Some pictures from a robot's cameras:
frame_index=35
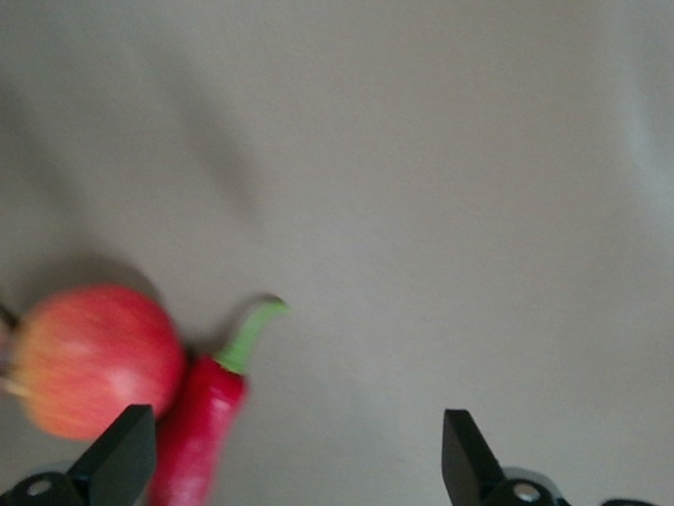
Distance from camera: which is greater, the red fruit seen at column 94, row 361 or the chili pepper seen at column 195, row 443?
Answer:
My answer is the chili pepper.
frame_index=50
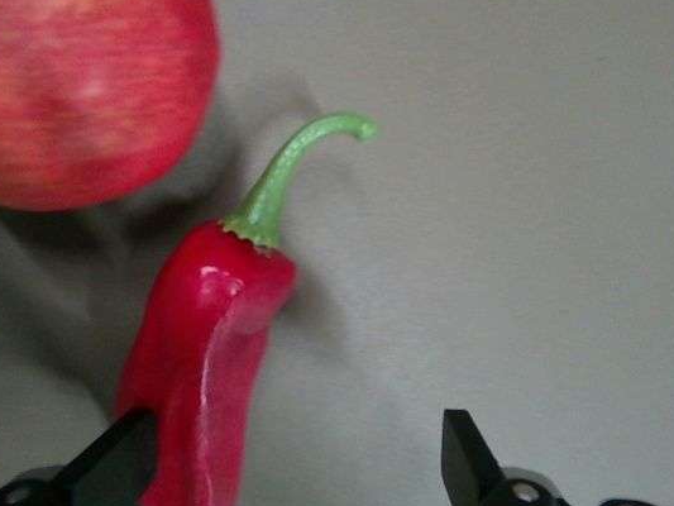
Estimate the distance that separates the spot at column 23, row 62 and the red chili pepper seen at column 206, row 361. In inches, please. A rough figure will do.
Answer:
Just about 3 in.
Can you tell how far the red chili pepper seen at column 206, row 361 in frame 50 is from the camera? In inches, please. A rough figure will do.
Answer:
I'd estimate 5 in.
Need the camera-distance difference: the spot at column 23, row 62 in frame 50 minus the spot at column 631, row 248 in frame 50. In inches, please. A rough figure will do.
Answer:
Something like -6 in.
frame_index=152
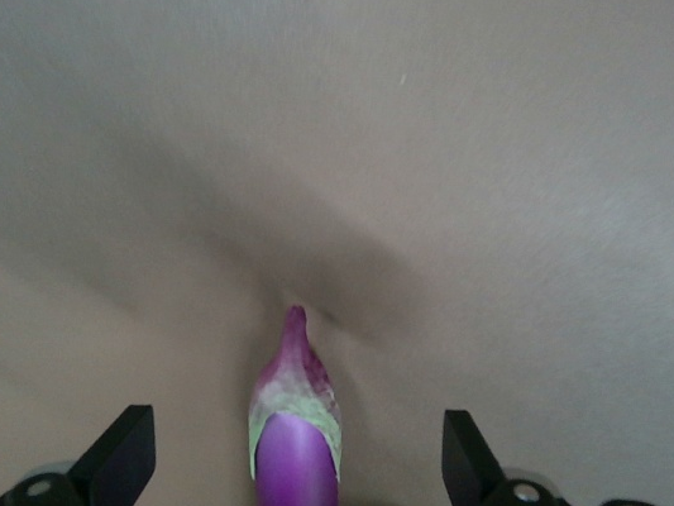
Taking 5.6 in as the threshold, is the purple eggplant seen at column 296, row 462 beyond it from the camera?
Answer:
yes
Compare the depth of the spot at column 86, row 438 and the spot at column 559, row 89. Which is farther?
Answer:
The spot at column 86, row 438 is deeper.
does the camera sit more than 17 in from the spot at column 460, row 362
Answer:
no
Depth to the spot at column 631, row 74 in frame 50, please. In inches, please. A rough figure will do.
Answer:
I'd estimate 8 in.
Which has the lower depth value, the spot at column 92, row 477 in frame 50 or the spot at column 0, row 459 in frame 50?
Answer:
The spot at column 92, row 477 in frame 50 sits closer.
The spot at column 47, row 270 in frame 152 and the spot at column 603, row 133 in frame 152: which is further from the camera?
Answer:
My answer is the spot at column 47, row 270 in frame 152.
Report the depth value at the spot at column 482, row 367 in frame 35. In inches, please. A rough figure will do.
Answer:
The depth is 14 in.
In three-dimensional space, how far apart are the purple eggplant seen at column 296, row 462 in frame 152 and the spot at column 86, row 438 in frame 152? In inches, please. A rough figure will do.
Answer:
Just about 5 in.
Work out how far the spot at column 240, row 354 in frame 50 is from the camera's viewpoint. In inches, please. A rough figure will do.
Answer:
Somewhere near 6 in.
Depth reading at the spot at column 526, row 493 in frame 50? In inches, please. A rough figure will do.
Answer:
Approximately 4 in.
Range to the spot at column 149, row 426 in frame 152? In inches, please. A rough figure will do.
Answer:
Around 6 in.
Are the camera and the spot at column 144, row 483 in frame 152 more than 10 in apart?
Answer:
no
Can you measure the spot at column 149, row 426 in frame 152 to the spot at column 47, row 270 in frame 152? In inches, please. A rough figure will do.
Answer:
Close to 4 in.
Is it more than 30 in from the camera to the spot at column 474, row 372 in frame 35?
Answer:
no
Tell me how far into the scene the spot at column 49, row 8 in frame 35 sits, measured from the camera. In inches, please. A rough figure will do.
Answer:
9 in, roughly.
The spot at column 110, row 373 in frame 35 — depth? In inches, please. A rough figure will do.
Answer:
About 9 in.
